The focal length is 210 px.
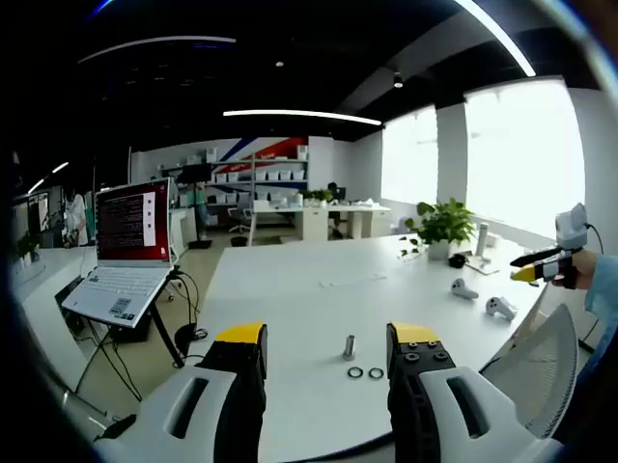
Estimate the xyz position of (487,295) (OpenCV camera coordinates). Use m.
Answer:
(0.682, 0.249, 0.625)

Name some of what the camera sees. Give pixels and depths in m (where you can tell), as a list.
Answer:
- plant [442,224]: 0.991 m
- stud [348,346]: 0.413 m
- white table [319,265]: 0.985 m
- laptop [124,254]

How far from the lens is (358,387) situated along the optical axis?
1.102 feet

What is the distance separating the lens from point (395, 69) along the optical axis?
2.084 metres

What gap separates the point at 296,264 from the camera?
991 millimetres

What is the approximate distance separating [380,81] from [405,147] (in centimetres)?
153.6

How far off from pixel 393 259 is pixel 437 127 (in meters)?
2.915

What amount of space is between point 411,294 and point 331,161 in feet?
17.230

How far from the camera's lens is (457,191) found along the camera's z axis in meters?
2.523

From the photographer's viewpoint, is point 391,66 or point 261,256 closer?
point 261,256

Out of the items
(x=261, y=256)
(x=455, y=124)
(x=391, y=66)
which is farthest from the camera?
(x=455, y=124)

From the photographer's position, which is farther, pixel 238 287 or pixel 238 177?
pixel 238 177

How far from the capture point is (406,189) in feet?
12.445

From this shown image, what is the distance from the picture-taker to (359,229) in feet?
12.479

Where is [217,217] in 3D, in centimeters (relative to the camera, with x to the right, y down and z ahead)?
(-258.6, -44.5, 461.3)

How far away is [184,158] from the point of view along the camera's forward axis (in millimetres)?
4238

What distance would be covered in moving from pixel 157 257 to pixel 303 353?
461 mm

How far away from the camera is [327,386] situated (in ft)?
1.119
